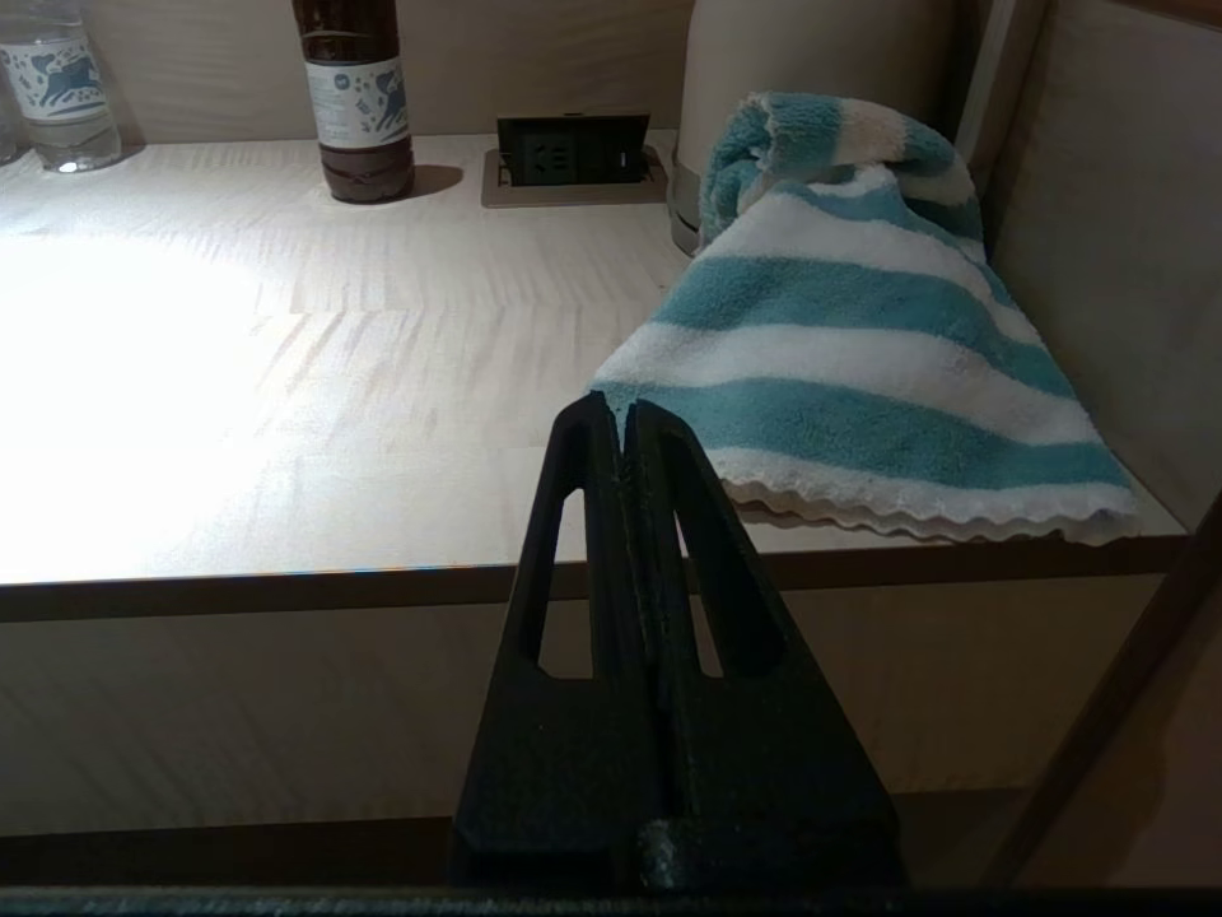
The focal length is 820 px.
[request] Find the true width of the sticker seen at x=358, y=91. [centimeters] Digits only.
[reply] 6.2
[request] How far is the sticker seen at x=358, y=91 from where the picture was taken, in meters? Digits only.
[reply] 0.539
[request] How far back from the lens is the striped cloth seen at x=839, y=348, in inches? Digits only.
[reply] 11.7
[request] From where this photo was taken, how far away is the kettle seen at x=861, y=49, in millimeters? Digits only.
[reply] 388
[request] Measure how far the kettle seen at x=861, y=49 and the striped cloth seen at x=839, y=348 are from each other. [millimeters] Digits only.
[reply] 184
